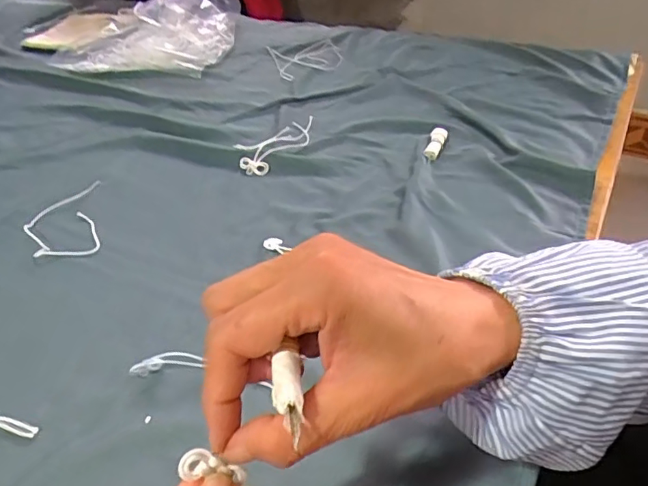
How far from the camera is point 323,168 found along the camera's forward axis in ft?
2.107

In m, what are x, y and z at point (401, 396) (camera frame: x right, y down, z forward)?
(0.030, 0.059, 0.207)

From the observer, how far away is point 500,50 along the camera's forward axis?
879 millimetres

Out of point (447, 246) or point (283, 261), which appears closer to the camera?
point (283, 261)

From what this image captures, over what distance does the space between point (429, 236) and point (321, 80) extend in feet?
1.453

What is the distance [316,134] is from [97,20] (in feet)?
2.214

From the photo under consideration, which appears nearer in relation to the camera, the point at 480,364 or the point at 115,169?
the point at 480,364

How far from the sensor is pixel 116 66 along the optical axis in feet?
3.035

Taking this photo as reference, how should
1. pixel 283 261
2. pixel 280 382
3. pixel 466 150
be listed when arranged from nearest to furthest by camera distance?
1. pixel 280 382
2. pixel 283 261
3. pixel 466 150

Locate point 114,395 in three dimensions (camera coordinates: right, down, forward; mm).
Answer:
(-152, 111, 389)

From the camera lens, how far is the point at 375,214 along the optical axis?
0.556 meters

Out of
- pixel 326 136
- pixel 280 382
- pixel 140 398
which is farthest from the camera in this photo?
pixel 326 136

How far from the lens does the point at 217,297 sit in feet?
0.737

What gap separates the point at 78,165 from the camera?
2.155 feet

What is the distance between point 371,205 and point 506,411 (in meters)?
0.348

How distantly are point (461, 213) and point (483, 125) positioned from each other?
0.215m

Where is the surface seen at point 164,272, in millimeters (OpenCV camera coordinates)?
(-152, 28, 512)

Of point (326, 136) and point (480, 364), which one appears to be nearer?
point (480, 364)

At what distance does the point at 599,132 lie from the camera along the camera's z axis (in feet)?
2.201

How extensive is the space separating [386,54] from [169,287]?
62.8 cm

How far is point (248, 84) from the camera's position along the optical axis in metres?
0.854

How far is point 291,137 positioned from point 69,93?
0.389 meters

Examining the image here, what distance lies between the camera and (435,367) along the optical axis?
0.210 meters
